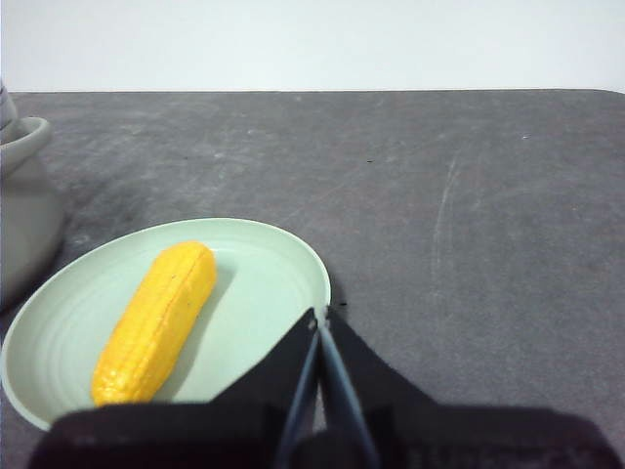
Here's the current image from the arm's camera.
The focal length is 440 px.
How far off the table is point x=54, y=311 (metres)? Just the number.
0.016
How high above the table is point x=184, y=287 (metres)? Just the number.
0.037
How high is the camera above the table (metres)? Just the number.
0.217
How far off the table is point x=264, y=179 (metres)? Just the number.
0.000
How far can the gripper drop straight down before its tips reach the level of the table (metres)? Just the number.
0.122
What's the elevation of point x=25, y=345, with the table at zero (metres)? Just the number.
0.019
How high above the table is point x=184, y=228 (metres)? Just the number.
0.023
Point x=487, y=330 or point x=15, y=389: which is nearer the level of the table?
point x=487, y=330
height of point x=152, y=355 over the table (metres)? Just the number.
0.034
